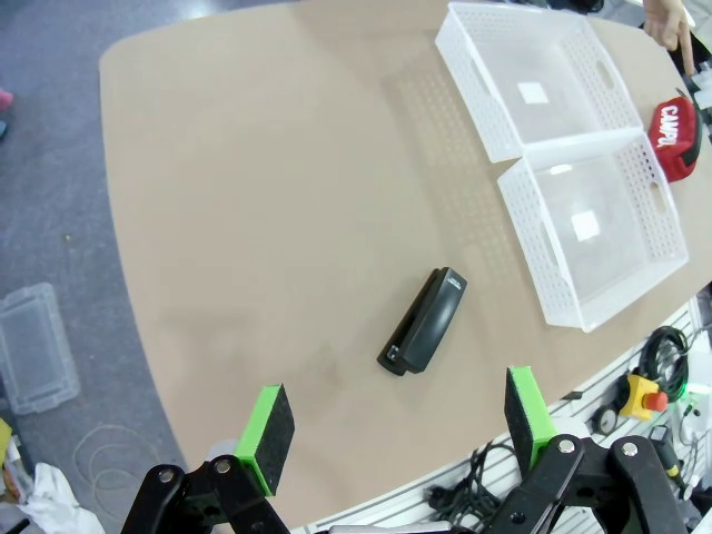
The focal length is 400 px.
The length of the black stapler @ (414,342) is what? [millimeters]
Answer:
In real life, the black stapler @ (414,342) is about 119 mm long.
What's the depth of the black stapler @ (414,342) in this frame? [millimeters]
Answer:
The distance between the lens and the black stapler @ (414,342) is 370 mm.
